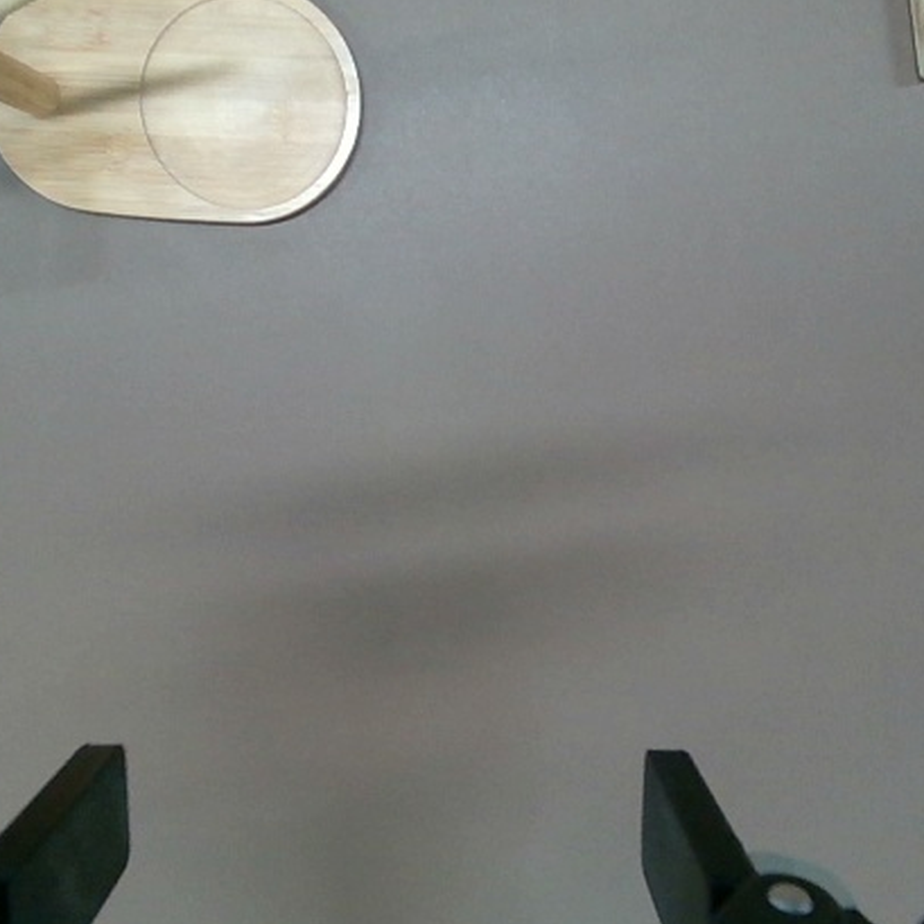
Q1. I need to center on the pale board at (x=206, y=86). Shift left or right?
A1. left

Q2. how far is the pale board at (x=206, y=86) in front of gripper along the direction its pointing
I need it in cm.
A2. 36.0

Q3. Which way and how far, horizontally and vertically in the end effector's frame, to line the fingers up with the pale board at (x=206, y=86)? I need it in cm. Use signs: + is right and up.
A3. [-12.7, 23.2]

